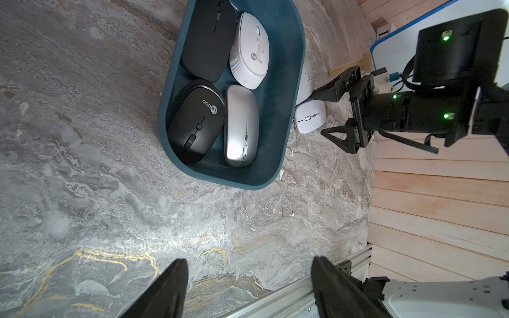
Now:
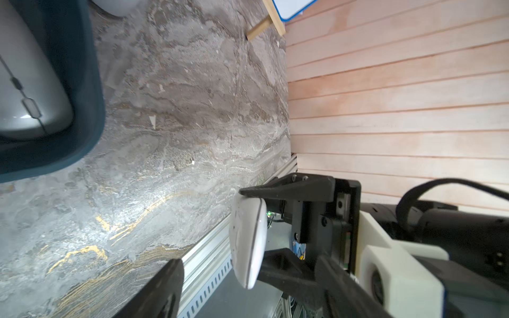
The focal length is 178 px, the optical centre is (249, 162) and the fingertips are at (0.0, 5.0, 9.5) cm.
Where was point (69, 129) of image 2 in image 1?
[249, 166]
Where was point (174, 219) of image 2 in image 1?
[268, 257]
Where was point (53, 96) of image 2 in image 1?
[253, 147]
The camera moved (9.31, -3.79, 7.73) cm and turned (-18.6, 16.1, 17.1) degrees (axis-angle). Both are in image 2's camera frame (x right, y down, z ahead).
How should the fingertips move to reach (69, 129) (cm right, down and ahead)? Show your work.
Match in image 1: (249, 166)
Lens distortion: small
Corrected for the turn = (249, 166) rotated by (18.6, -16.1, -17.1) degrees = (189, 114)
Parallax in x = 189 - 69 = 120 px
Pixels from centre = 189 - 249 = -60 px
Depth = (focal length * move right - pixels from centre * move ahead) / parallax = (178 * 9.31 - (-60) * 7.73) / 120 = (1657.18 - (-463.8)) / 120 = 2120.98 / 120 = 17.7 cm
Right of the camera: about -17.9 cm
Down from the camera: about -3.1 cm
From the fingertips = (right, down, depth) - fingertips = (-17.9, -3.1, 17.7) - (0.0, 5.0, 9.5) = (-17.9, -8.1, 8.2) cm
If I closed now, would that point be between the fingertips? no
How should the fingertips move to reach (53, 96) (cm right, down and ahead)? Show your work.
Match in image 1: (253, 147)
Lens distortion: small
Corrected for the turn = (253, 147) rotated by (18.6, -16.1, -17.1) degrees = (186, 91)
Parallax in x = 186 - 53 = 133 px
Pixels from centre = 186 - 249 = -63 px
Depth = (focal length * move right - pixels from centre * move ahead) / parallax = (178 * 9.31 - (-63) * 7.73) / 133 = (1657.18 - (-486.99)) / 133 = 2144.17 / 133 = 16.1 cm
Right of the camera: about -17.8 cm
Down from the camera: about -5.7 cm
From the fingertips = (right, down, depth) - fingertips = (-17.8, -5.7, 16.1) - (0.0, 5.0, 9.5) = (-17.8, -10.7, 6.6) cm
If I closed now, would that point be between the fingertips? no
